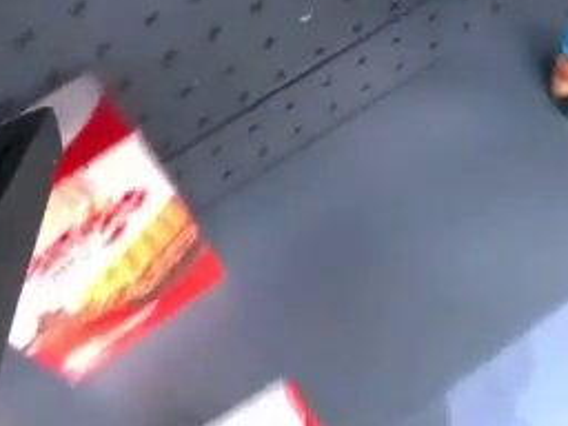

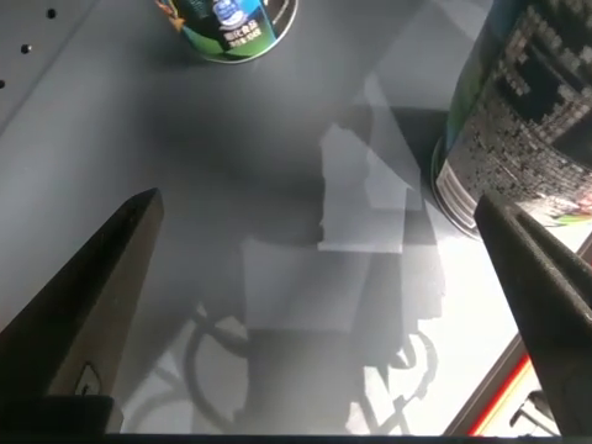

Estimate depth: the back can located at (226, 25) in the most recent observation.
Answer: I'd estimate 18.4 cm.
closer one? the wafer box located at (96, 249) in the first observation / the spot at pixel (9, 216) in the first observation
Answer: That's the spot at pixel (9, 216) in the first observation.
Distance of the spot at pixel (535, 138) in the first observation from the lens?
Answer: Roughly 41.4 cm.
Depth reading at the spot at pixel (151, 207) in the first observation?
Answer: About 33.8 cm from the camera.
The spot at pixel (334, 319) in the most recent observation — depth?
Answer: About 17.9 cm.
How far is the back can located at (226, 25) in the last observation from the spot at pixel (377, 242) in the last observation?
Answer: 12.0 cm
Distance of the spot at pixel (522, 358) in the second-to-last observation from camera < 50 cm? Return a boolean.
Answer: True
